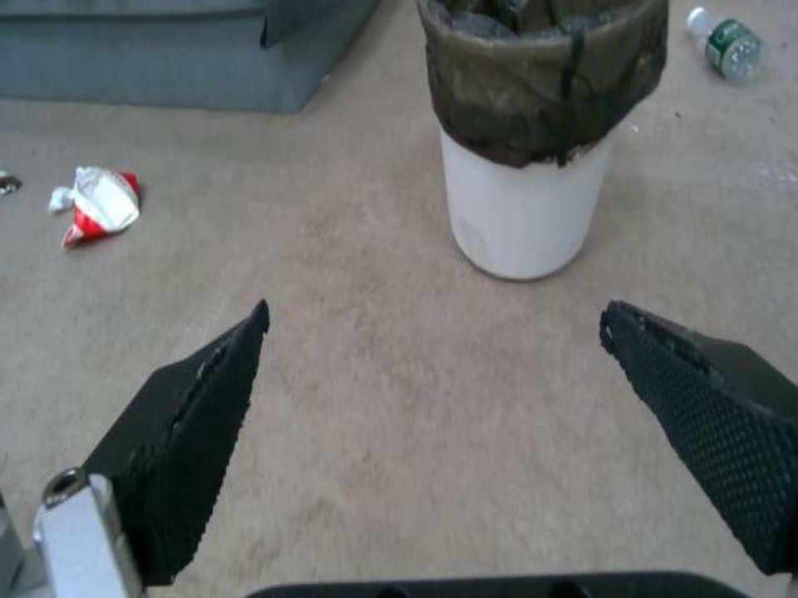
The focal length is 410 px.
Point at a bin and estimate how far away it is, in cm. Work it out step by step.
Pixel: (523, 208)
Opposite edges: (447, 205), (596, 206)
Apparent size = sqrt((596 - 447)^2 + (206 - 205)^2) = 149 px
Actual size: about 19.6 cm
Distance = focal length * actual size / apparent size = 410 * 19.6 / 149 = 53.9 cm
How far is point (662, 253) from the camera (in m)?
0.56
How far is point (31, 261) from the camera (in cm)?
78.4
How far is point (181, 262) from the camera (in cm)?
71.3
